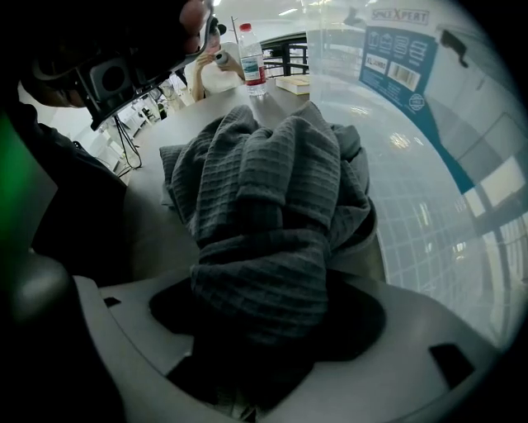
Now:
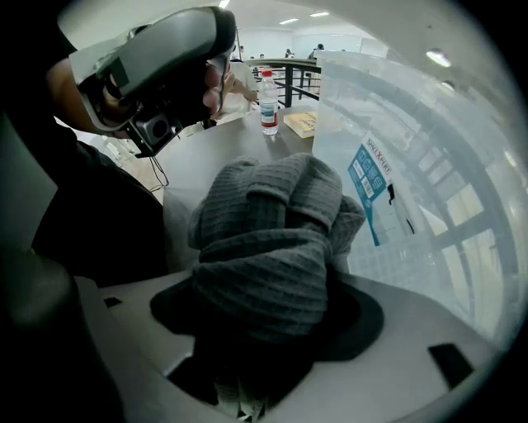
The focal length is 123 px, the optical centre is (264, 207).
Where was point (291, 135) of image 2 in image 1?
[283, 94]
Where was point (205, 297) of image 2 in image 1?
on the gripper
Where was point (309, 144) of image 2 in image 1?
[304, 99]
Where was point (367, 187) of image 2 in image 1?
[401, 75]
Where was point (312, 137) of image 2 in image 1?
[310, 94]
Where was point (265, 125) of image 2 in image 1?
[250, 84]
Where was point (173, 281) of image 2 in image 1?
on the gripper
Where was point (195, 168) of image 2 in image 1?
[167, 138]
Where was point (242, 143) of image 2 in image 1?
[224, 106]
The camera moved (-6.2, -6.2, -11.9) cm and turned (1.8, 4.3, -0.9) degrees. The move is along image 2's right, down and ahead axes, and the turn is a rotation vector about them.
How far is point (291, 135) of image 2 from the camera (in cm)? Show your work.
In image 1: (283, 94)
Lens distortion: too large to triangulate
Estimated depth ≈ 43.5 cm
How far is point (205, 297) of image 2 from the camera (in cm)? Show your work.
In image 1: it moves with the camera, so can't triangulate
Estimated depth ≈ 8.2 cm
